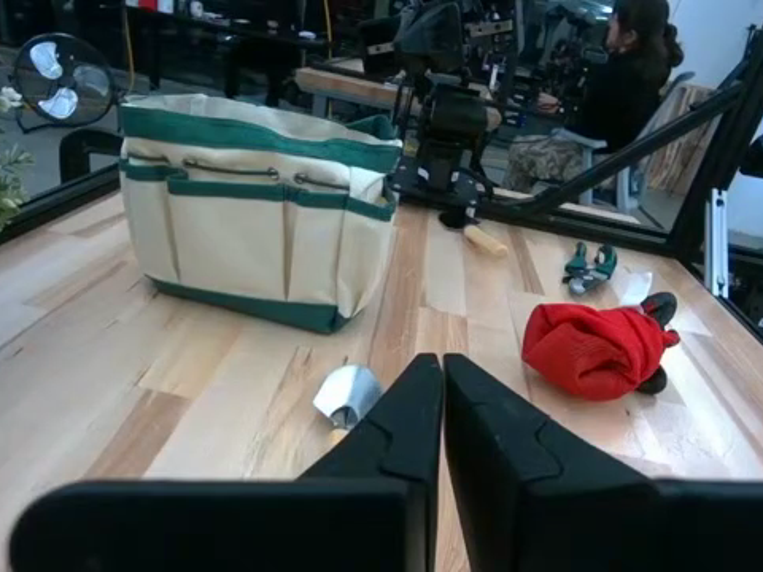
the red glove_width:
2.6 inches
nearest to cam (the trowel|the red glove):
the trowel
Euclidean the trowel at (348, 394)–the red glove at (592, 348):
7.3 inches
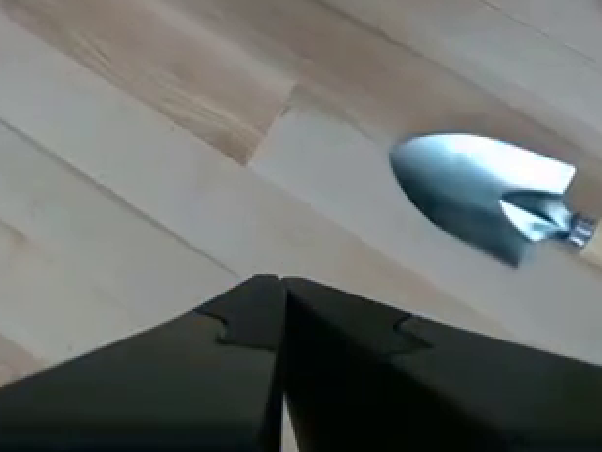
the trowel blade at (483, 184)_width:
1.7 inches
